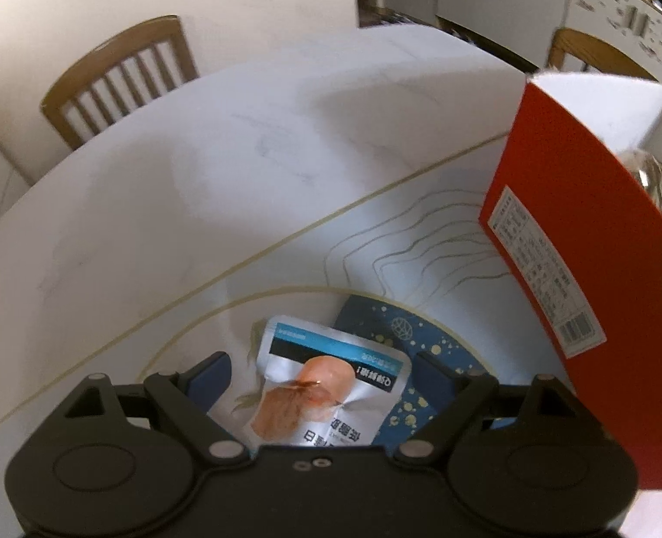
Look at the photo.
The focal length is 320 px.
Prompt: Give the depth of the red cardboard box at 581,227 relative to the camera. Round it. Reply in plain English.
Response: The distance between the lens and the red cardboard box at 581,227 is 12 cm.

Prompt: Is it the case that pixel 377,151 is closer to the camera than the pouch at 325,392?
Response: Nope

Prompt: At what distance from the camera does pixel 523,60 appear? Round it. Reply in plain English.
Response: Measured from the camera, pixel 523,60 is 147 cm away.

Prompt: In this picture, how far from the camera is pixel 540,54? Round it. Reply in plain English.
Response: Seen from the camera, pixel 540,54 lies at a depth of 130 cm.

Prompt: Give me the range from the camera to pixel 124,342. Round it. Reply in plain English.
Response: From the viewpoint of this photo, pixel 124,342 is 18 cm away.

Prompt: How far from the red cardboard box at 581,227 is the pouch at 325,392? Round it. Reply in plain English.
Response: The straight-line distance between the pouch at 325,392 and the red cardboard box at 581,227 is 14 cm.

